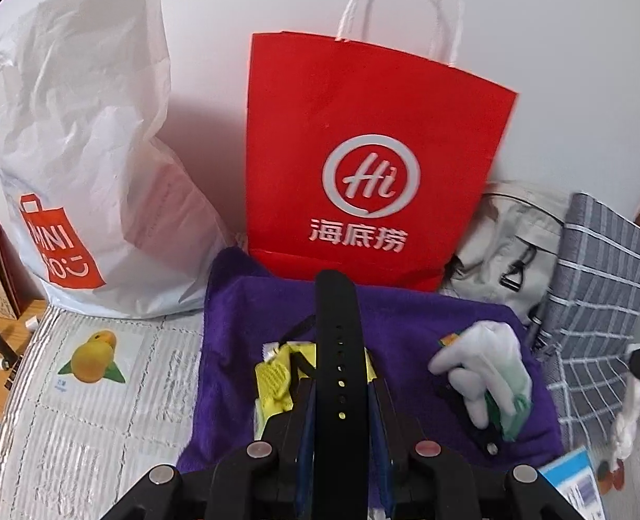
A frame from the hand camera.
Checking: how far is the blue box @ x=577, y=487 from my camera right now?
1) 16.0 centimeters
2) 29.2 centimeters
1) 16.0 centimeters
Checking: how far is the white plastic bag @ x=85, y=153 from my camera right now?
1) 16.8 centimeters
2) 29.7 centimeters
1) 16.8 centimeters
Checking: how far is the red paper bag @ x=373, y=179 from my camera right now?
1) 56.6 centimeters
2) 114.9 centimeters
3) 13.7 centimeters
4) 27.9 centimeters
4) 27.9 centimeters
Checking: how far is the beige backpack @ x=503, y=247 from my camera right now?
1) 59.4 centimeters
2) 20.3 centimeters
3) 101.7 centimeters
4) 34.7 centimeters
4) 34.7 centimeters
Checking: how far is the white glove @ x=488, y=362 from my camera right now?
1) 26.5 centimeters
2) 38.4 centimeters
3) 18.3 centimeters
1) 26.5 centimeters
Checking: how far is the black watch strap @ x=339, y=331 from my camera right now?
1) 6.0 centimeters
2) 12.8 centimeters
2) 12.8 centimeters
